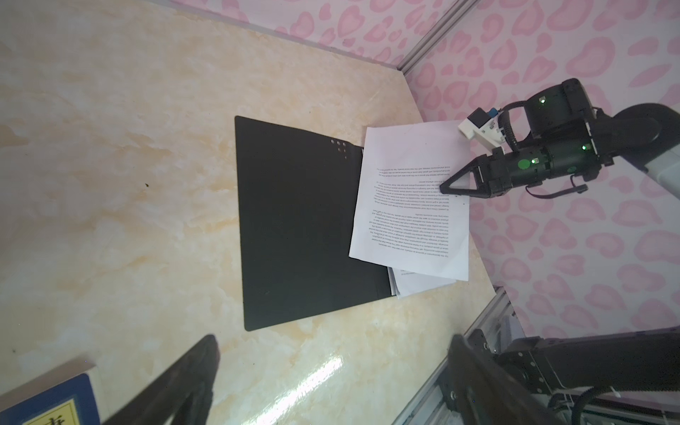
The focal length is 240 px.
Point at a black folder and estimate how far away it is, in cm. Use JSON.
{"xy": [298, 169], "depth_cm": 42.4}
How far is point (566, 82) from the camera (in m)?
0.352
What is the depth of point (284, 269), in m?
0.354
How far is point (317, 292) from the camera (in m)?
0.371
